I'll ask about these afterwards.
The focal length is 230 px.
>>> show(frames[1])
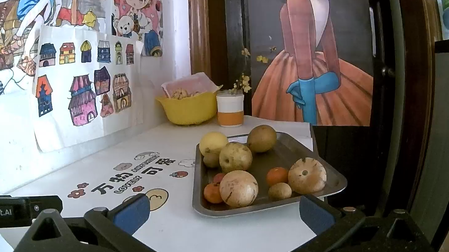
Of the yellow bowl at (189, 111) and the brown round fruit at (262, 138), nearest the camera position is the brown round fruit.
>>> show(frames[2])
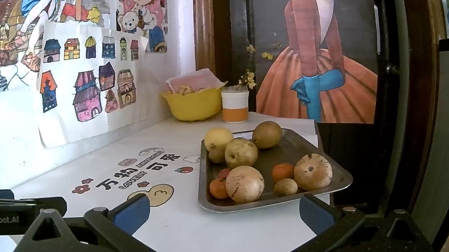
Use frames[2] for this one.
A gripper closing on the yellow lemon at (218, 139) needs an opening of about 2.1 in.
